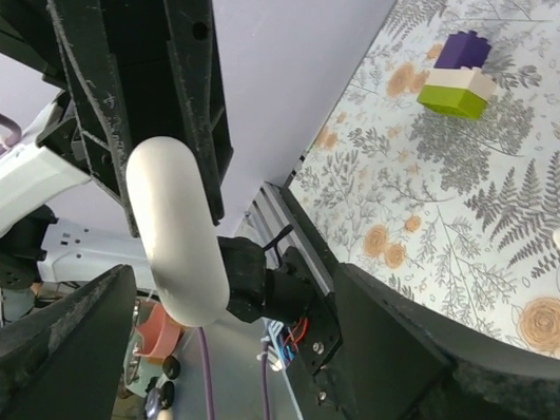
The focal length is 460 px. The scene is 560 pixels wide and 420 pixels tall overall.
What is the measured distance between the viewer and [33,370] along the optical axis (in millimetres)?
73

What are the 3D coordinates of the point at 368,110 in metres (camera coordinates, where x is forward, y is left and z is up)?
(0.652, -0.121, 0.139)

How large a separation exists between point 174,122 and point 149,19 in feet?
0.157

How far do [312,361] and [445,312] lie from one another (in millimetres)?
189

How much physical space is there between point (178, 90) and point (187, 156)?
0.051m

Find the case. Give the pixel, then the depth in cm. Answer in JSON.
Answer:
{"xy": [175, 227], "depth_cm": 13.7}

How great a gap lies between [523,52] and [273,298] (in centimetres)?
37.0

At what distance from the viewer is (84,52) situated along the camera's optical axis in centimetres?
17.5

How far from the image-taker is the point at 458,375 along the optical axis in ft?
0.229

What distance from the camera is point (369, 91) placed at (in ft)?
2.178

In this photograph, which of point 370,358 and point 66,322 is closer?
point 66,322

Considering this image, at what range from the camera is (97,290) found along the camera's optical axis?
112mm

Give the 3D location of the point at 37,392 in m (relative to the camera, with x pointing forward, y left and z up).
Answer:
(0.074, 0.042, -0.031)

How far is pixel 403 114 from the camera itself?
22.94 inches

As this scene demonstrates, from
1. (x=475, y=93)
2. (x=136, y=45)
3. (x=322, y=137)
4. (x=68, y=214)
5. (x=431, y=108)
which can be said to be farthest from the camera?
(x=68, y=214)

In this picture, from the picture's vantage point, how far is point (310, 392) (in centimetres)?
54.1

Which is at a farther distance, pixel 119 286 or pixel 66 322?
pixel 119 286

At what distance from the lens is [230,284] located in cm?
51.8
